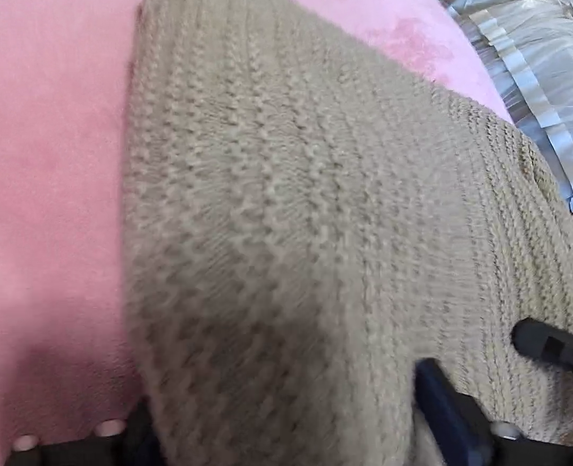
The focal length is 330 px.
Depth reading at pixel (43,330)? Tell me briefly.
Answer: I'd say 8.2 centimetres.
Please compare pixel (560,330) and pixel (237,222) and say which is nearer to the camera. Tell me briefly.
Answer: Looks like pixel (237,222).
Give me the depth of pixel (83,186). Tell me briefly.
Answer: Pixel (83,186) sits about 10.4 centimetres away.
